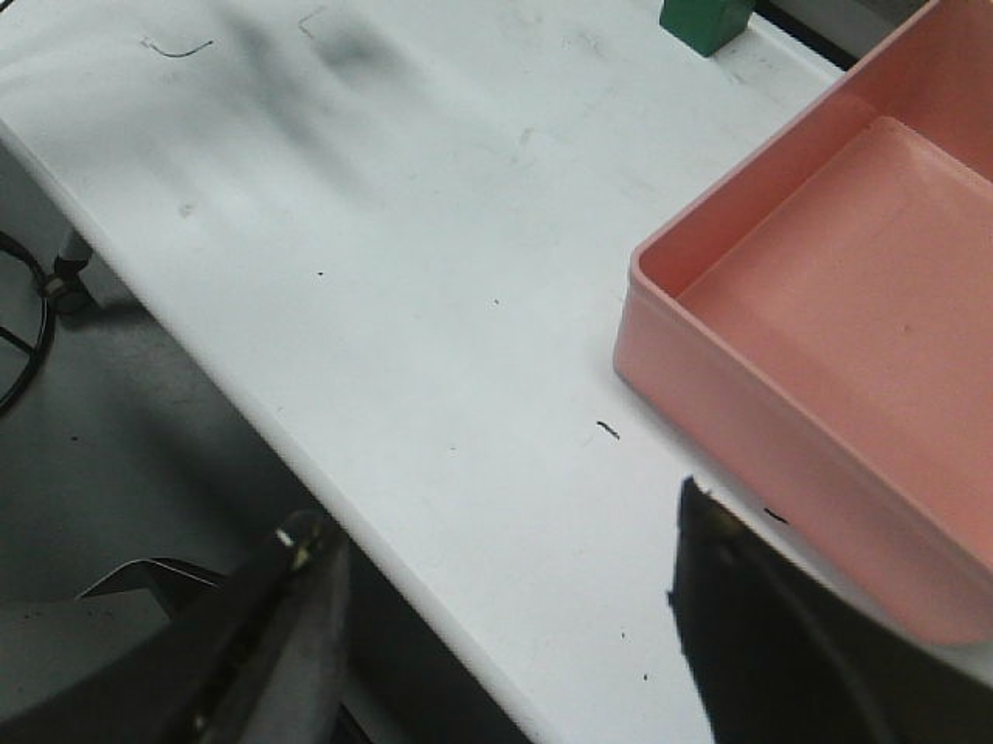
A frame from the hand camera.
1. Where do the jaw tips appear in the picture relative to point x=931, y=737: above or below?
above
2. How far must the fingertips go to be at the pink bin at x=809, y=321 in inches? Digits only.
15.7
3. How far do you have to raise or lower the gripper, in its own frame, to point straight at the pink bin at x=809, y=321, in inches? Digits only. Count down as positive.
2.9
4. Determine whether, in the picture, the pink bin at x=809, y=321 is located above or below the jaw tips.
above
